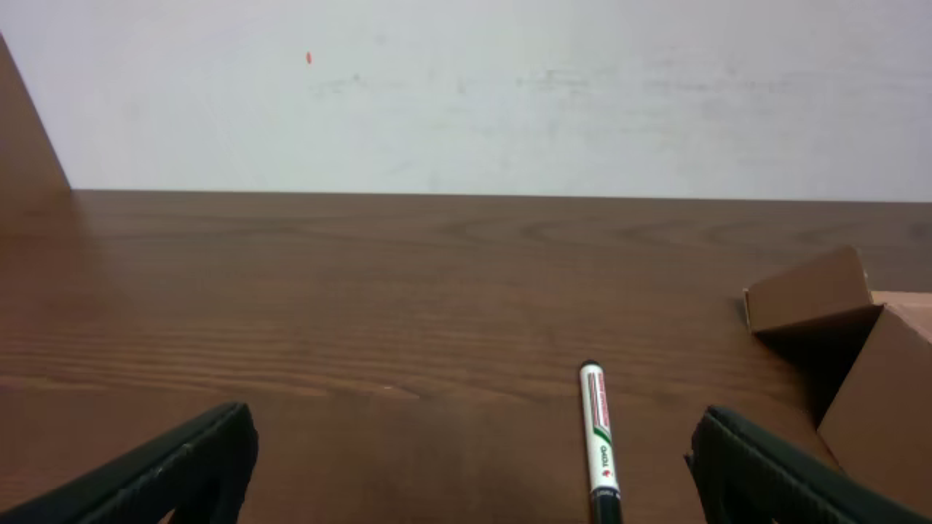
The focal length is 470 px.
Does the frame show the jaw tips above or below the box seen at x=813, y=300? below
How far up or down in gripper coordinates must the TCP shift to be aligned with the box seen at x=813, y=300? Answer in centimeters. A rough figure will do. 8 down
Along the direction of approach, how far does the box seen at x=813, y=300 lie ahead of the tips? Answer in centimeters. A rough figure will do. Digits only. 19
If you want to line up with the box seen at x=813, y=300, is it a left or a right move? right
